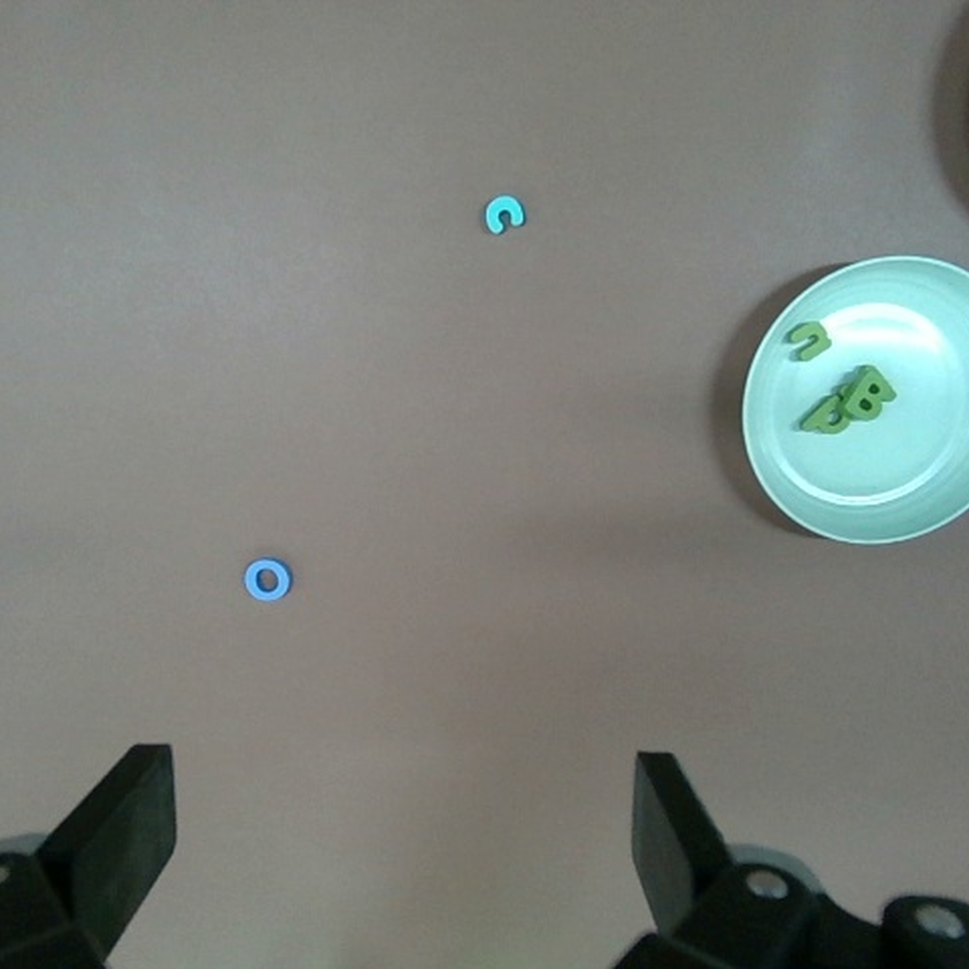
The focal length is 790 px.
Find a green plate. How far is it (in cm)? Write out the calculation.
Location: (881, 433)
Opposite edges: (887, 257), (887, 542)
Size in the image = 542 − 257 = 285 px
Real size ≈ 19.8 cm
Depth = focal length × real size ÷ size in the image = 790 × 19.8 ÷ 285 = 54.9 cm
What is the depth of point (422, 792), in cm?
62.8
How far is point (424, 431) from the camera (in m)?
0.566
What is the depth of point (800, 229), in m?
0.535
